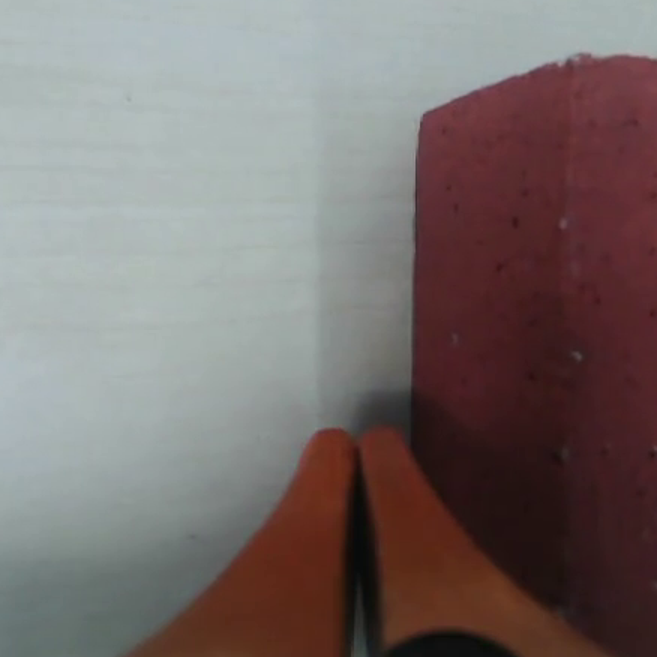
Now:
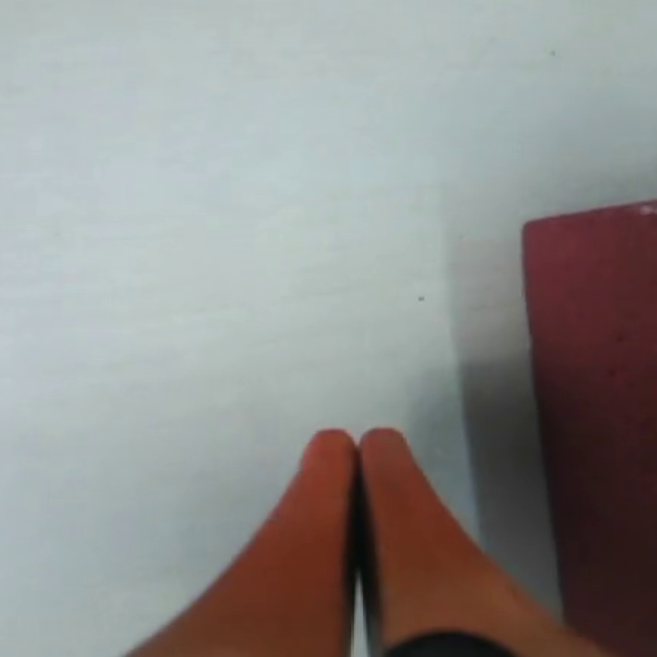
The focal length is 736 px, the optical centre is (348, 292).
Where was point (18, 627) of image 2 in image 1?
[68, 540]
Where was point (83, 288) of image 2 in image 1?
[163, 163]
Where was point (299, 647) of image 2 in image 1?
on the gripper
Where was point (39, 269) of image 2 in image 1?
[117, 136]
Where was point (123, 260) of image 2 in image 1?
[208, 137]
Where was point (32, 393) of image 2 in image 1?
[100, 276]
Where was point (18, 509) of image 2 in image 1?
[77, 405]
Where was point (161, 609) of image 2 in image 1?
[223, 526]
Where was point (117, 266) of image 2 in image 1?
[201, 143]
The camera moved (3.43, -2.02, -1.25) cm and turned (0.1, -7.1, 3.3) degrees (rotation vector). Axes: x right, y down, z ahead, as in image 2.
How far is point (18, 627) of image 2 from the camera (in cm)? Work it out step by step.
Match in image 1: (68, 540)
Lens distortion: small
With the camera's turn undone = (68, 540) rotated by (-0.1, 7.1, -3.3) degrees = (182, 545)
Disparity in x = 182 - 18 = 164 px
Pixels from centre = 182 - 348 = -166 px
Depth = (focal length * move right - pixels from centre * move ahead) / disparity = (736 * 3.43 - (-166) * (-1.25)) / 164 = (2524.48 - 207.5) / 164 = 2316.98 / 164 = 14.1 cm
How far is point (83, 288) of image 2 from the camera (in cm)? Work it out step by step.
Match in image 1: (163, 163)
Lens distortion: small
With the camera's turn undone = (163, 163) rotated by (-0.1, 7.1, -3.3) degrees = (251, 175)
Disparity in x = 251 - 83 = 168 px
Pixels from centre = 251 - 348 = -97 px
Depth = (focal length * move right - pixels from centre * move ahead) / disparity = (736 * 3.43 - (-97) * (-1.25)) / 168 = (2524.48 - 121.25) / 168 = 2403.23 / 168 = 14.3 cm
